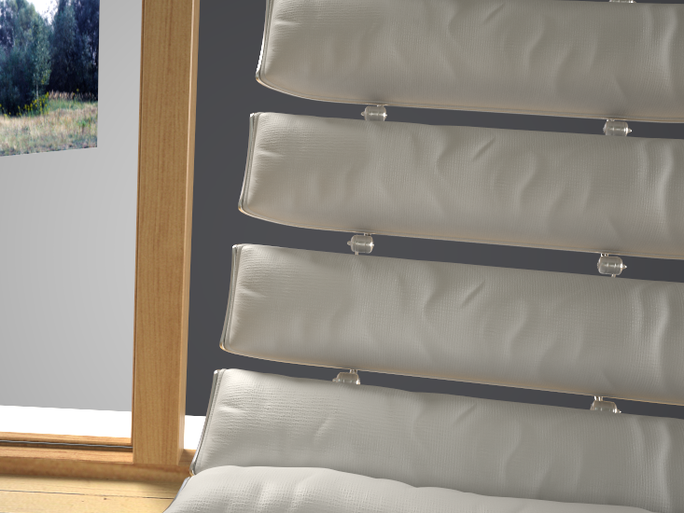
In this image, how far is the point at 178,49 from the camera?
133 cm

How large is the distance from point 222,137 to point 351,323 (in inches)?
24.1

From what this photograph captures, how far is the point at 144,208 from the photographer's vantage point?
138 cm

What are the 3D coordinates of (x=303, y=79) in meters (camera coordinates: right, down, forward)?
(-0.05, -0.21, 0.97)

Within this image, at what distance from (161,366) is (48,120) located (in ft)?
82.4

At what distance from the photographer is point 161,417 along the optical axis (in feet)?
4.77

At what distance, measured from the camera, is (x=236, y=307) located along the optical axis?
92 centimetres

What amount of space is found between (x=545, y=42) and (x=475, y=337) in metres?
0.33

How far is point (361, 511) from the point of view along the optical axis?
2.40ft

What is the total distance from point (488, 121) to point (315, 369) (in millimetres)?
524

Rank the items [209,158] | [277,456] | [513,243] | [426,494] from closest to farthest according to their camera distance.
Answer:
[426,494] < [277,456] < [513,243] < [209,158]

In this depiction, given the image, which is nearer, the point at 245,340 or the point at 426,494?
the point at 426,494

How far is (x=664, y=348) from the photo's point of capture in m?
0.84

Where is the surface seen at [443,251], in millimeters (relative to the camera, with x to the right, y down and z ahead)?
(176, -9, 1435)

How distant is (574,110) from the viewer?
37.8 inches

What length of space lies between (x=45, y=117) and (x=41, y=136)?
1.91ft

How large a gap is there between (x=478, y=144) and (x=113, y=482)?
0.94 metres

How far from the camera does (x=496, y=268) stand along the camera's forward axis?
0.91m

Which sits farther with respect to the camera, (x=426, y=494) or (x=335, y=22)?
(x=335, y=22)

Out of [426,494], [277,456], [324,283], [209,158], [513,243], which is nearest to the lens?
[426,494]

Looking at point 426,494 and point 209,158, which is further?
point 209,158

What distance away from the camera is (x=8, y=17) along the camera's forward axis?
22.2 m

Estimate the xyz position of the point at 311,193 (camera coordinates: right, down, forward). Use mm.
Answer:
(-34, -70, 920)
